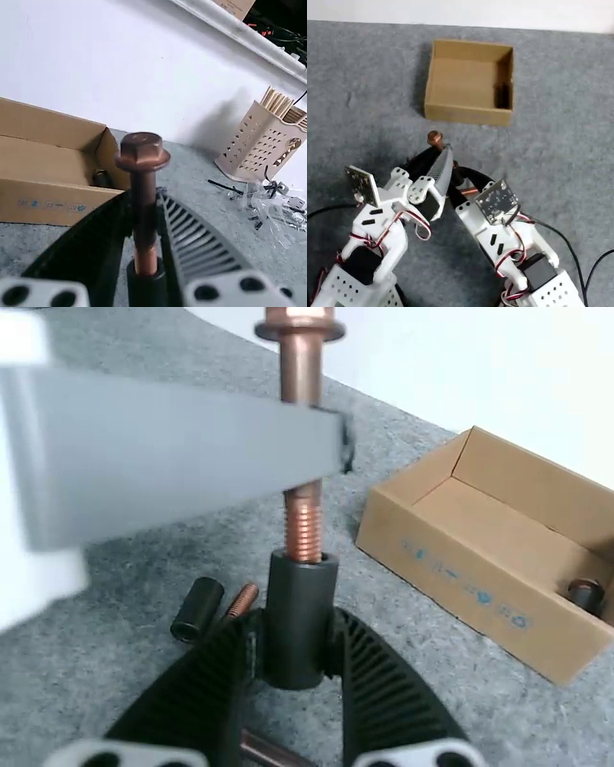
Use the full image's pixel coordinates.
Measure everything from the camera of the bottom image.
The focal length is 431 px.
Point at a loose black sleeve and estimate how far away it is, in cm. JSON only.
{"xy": [196, 607], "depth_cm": 22.9}
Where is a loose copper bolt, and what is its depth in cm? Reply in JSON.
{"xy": [241, 599], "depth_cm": 24.6}
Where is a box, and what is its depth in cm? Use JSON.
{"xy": [479, 560], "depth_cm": 24.0}
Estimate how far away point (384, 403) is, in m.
0.493
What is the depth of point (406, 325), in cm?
44.7
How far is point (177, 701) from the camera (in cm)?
8.5
